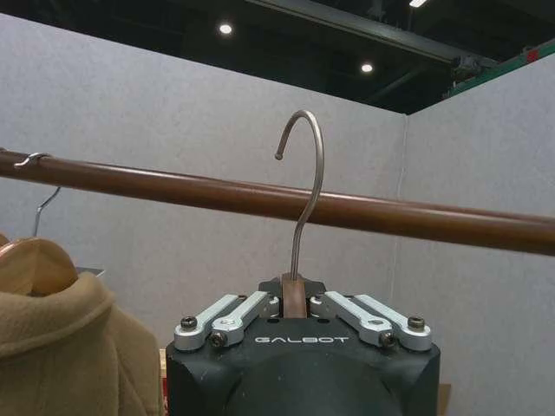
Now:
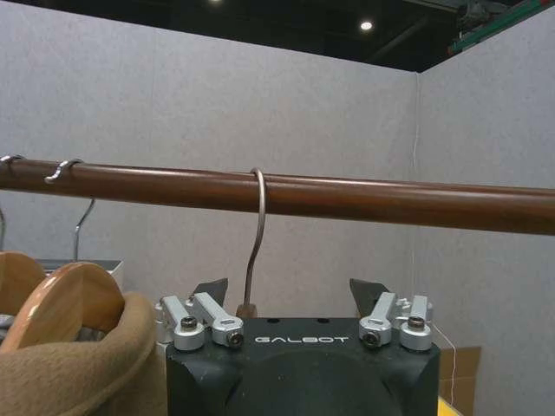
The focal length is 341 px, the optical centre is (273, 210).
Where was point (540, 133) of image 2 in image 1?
[511, 178]
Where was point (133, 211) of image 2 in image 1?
[122, 223]
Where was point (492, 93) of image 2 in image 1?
[471, 138]
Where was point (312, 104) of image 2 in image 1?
[304, 136]
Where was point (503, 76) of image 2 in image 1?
[480, 124]
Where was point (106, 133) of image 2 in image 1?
[104, 147]
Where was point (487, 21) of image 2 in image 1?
[479, 73]
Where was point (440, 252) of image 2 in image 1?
[418, 287]
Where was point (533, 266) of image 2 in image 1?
[501, 305]
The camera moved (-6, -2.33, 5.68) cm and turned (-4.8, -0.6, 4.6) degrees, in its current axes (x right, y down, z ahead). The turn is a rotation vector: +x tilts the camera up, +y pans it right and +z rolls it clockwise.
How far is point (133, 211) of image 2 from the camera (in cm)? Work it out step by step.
Same point in image 1: (122, 223)
Lens distortion: small
Corrected for the turn = (122, 223) rotated by (4.8, 0.6, -4.6) degrees = (127, 206)
Parallax in x = 127 - 133 = -6 px, too small to triangulate
Estimated depth ~ 169.6 cm
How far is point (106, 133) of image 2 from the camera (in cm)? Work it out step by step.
Same point in image 1: (104, 147)
Lens distortion: small
Corrected for the turn = (104, 147) rotated by (4.8, 0.6, -4.6) degrees = (100, 131)
Parallax in x = 100 - 106 = -6 px, too small to triangulate
Estimated depth ~ 164.8 cm
